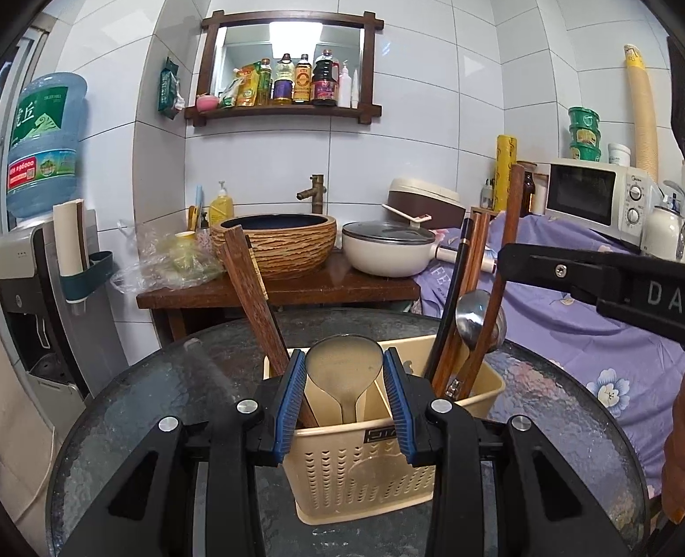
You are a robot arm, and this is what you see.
depth at the spot at pixel (250, 112)	84.8cm
direct distance the spot at pixel (271, 399)–the spot at pixel (215, 248)	73.5cm
the spot at pixel (144, 365) camera distance	34.6cm
depth order the spot at pixel (295, 397) vs the spot at pixel (319, 404) - farther	the spot at pixel (319, 404)
the spot at pixel (177, 360) depth (from camera)	37.3cm
distant one of the spot at pixel (271, 399), the spot at pixel (215, 248)	the spot at pixel (215, 248)
